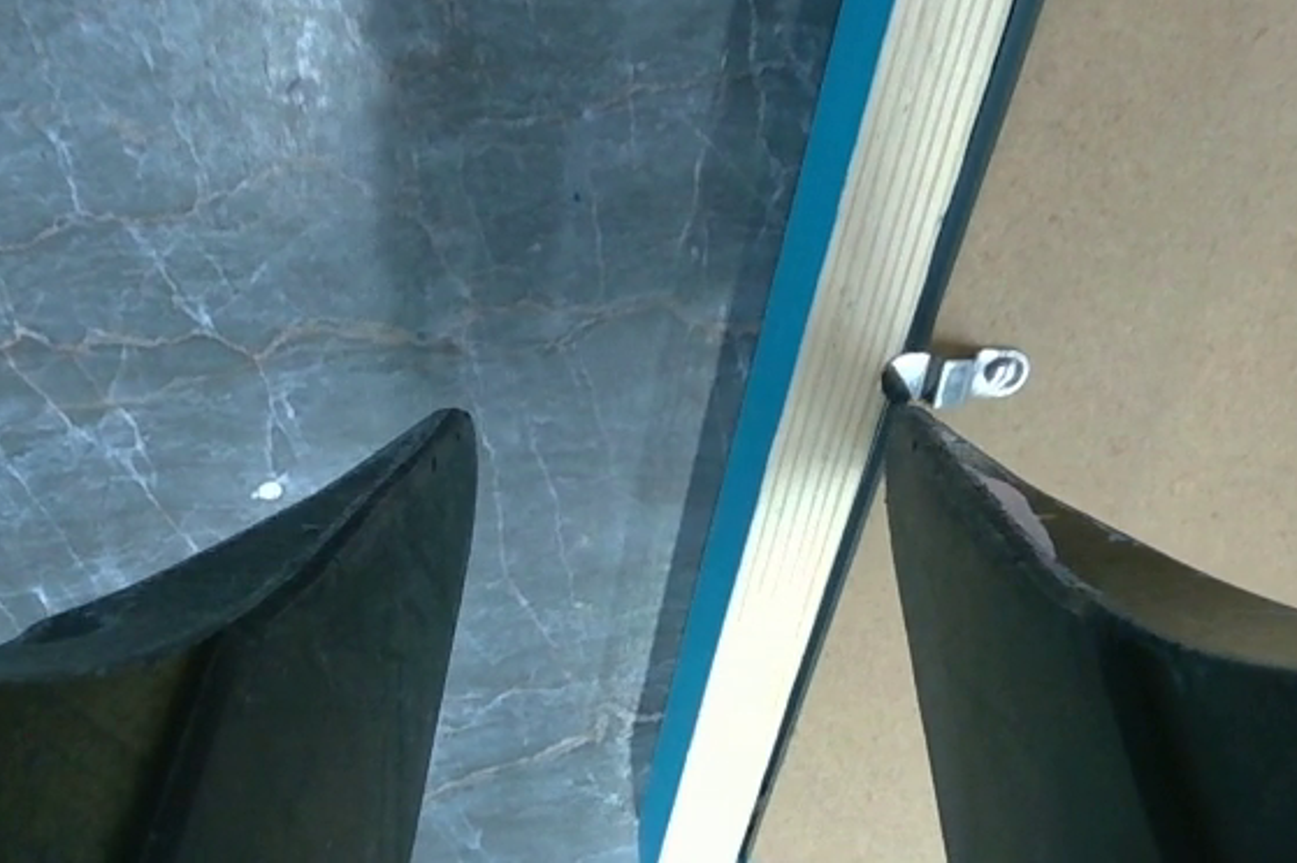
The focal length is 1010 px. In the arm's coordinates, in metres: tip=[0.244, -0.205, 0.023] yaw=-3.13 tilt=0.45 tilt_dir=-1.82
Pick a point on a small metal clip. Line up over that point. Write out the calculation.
Small metal clip: pixel (929, 381)
Going straight down, the gripper lands at: (665, 384)
Gap right in the picture ~ 0.039 m
Gap up in the picture ~ 0.005 m
Picture right, in the arm's axes = (cos(yaw), sin(yaw)) = (cos(-3.13), sin(-3.13)) = (-1.000, -0.012)
Picture up, in the arm's axes = (-sin(yaw), cos(yaw)) = (0.012, -1.000)
Move = gap right * picture right + gap up * picture up = 0.039 * (-1.000, -0.012) + 0.005 * (0.012, -1.000) = (-0.039, -0.005) m
Goal = tip + move = (0.244, -0.205) + (-0.039, -0.005) = (0.205, -0.210) m
Length of the move = sqrt((-0.039)**2 + (-0.005)**2) = 0.039 m
Lined up to begin with (within 0.02 m)? 0.039 >= 0.02, so no
